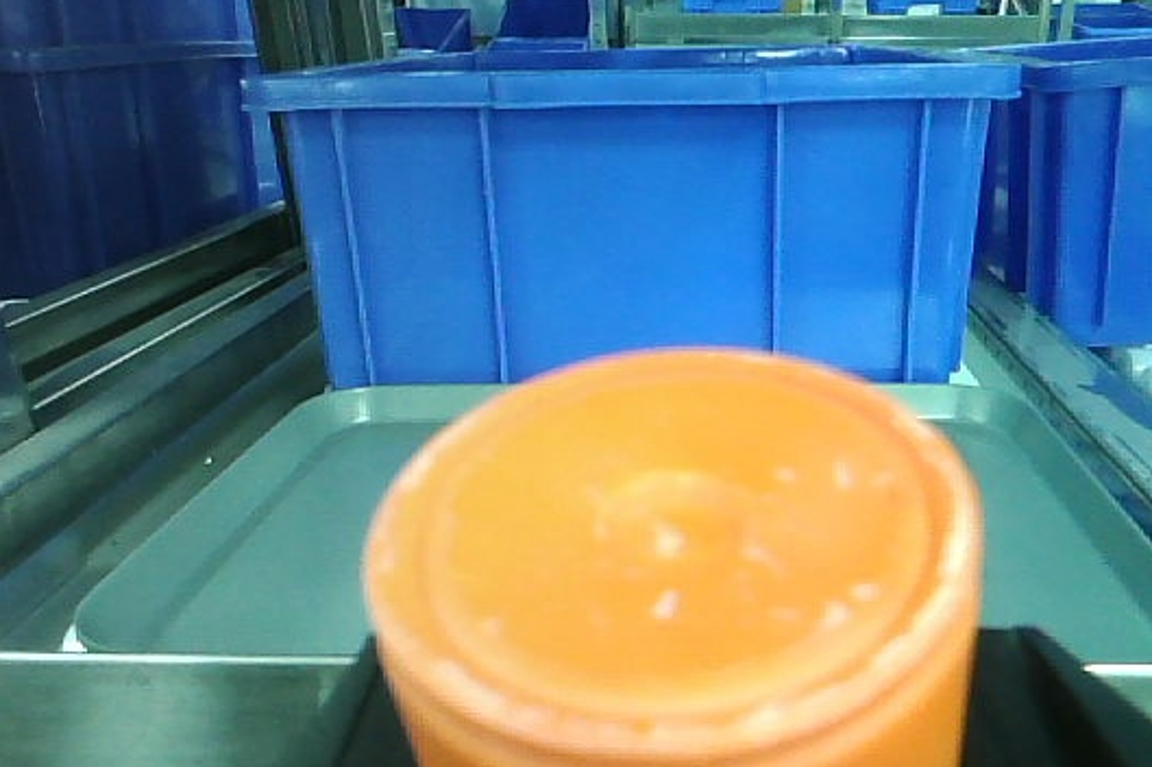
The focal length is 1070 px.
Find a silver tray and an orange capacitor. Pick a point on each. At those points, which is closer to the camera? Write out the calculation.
Silver tray: pixel (258, 554), depth ≈ 41.5 cm
Orange capacitor: pixel (673, 619), depth ≈ 7.6 cm
Depths: 7.6 < 41.5
Closer: orange capacitor
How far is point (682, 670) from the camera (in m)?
0.073
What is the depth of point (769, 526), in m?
0.083
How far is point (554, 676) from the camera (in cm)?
7.3
